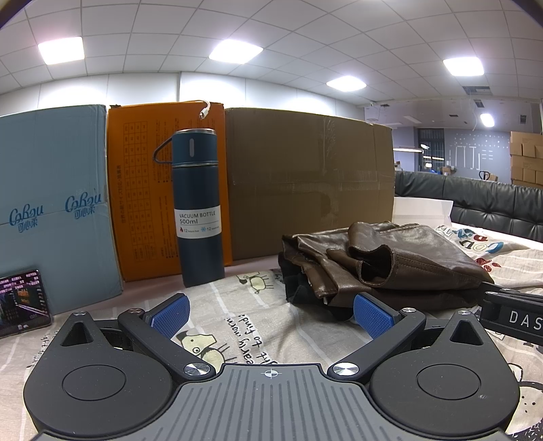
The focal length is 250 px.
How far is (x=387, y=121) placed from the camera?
16.973 feet

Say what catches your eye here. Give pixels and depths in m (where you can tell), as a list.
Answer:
- dark blue vacuum bottle (199, 207): 0.304 m
- brown carton (305, 183): 0.462 m
- light blue box (54, 204)
- phone (22, 302)
- brown leather jacket (390, 261): 0.224 m
- cartoon-print bedsheet (258, 326): 0.214 m

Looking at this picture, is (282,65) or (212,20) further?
(282,65)

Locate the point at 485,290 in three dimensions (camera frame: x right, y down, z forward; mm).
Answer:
(266, 72, 227)

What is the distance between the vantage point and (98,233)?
10.69 inches

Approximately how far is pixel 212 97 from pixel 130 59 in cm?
148.6

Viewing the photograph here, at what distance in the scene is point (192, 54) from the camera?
266.8 centimetres

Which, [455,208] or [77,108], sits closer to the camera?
[77,108]

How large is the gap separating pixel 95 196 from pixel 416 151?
250.55 inches

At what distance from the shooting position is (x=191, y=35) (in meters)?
2.149

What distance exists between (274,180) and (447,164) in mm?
6339

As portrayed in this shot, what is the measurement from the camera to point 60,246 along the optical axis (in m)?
0.233

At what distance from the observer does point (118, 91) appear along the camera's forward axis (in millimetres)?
2771

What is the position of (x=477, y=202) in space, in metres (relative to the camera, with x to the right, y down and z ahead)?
(1.272, -0.188, 1.183)

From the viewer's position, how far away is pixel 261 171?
0.424 m

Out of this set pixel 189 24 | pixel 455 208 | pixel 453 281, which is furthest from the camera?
pixel 189 24

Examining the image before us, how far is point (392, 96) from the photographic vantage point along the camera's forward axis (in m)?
4.127

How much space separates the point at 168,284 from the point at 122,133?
0.237 m
